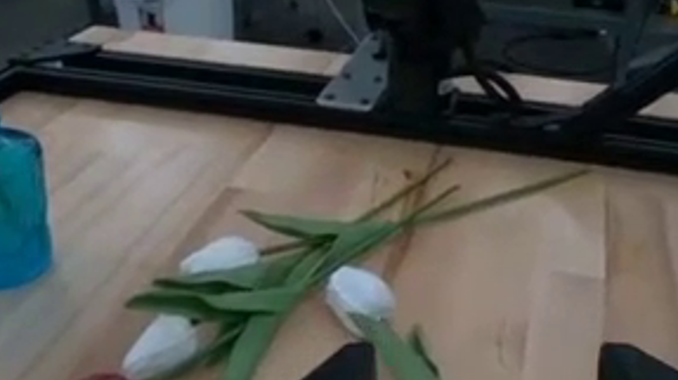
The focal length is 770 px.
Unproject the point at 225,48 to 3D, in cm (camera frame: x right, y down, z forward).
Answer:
(-11.7, -14.8, 84.0)

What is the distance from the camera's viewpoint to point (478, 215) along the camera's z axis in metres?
0.554

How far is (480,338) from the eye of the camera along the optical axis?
0.434 metres

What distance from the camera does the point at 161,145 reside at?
65.6 cm

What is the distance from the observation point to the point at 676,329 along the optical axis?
439 millimetres

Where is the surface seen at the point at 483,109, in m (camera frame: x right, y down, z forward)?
(0.129, -0.071, 0.676)

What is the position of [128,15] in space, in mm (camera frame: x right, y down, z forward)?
(-678, -567, 2640)

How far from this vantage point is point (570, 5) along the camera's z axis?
2.854 m

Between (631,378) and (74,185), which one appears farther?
(74,185)

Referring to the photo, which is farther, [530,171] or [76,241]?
[530,171]

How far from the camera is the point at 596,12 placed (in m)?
2.745

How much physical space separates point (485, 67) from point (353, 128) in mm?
126

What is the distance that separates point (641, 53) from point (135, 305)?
2.835 m

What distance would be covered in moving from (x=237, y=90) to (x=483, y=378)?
396 mm

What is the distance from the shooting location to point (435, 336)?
43.7 centimetres

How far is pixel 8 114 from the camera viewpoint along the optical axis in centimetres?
70.6

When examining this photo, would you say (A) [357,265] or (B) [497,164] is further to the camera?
(B) [497,164]

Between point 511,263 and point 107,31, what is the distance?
0.565m

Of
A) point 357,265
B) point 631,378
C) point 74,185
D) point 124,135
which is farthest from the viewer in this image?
point 124,135

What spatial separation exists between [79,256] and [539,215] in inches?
12.54

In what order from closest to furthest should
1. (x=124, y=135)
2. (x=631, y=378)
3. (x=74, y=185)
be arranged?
1. (x=631, y=378)
2. (x=74, y=185)
3. (x=124, y=135)

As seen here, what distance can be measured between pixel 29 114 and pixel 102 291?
288mm

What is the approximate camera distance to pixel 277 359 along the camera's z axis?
42.4 cm
